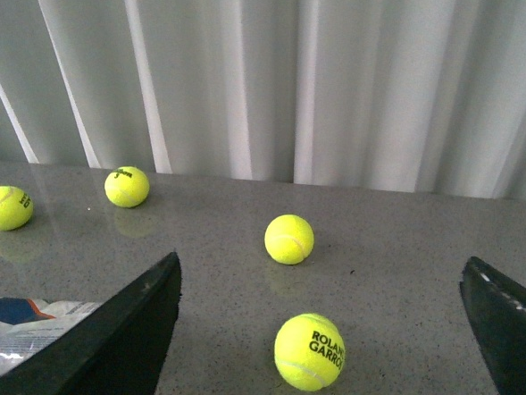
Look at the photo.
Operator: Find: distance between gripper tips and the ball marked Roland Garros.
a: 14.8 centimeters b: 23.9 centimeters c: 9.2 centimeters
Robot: b
